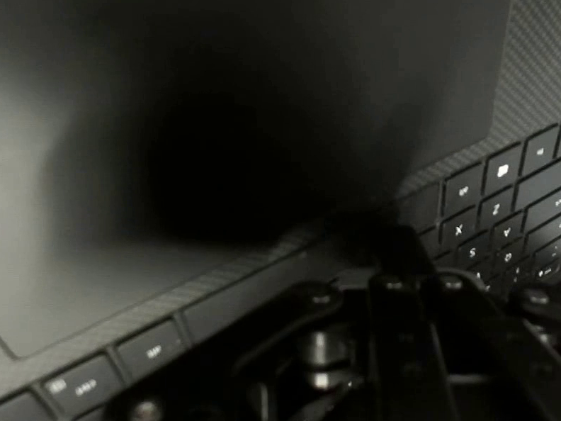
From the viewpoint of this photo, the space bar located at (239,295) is 15.2 centimeters away.
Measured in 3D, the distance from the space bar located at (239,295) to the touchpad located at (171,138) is 5.7 centimeters.
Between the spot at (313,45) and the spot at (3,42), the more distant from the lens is the spot at (313,45).
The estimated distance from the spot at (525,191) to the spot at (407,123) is 8.2 centimeters.
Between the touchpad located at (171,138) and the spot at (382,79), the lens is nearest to the touchpad located at (171,138).
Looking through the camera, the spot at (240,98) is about 11.6 centimeters away.
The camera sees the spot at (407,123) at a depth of 14.7 centimeters.
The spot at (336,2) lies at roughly 11.4 centimeters from the camera.
